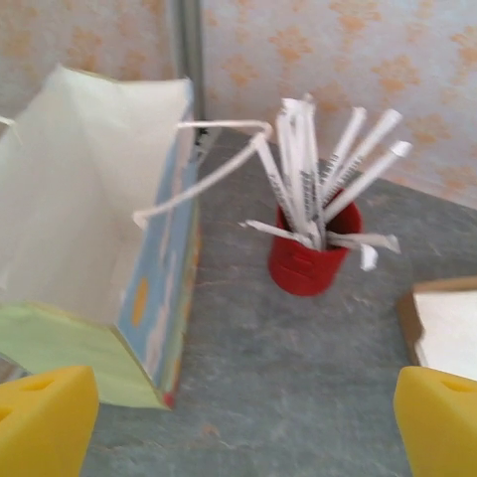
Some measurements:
- how much distance between gripper fingers and the paper bag seen at (78,258)
A) 0.21 metres B) 0.34 metres C) 0.86 metres D) 0.54 metres
- B
